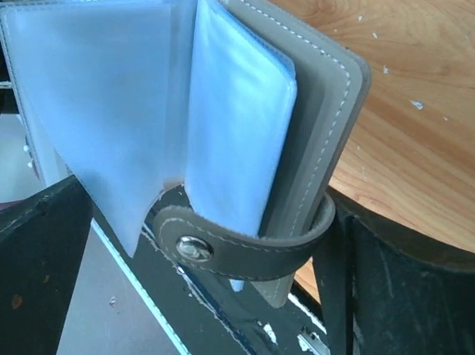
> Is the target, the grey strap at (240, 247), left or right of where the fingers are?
Right.
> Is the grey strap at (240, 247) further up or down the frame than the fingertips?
Down.
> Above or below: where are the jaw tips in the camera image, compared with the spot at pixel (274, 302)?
Above.
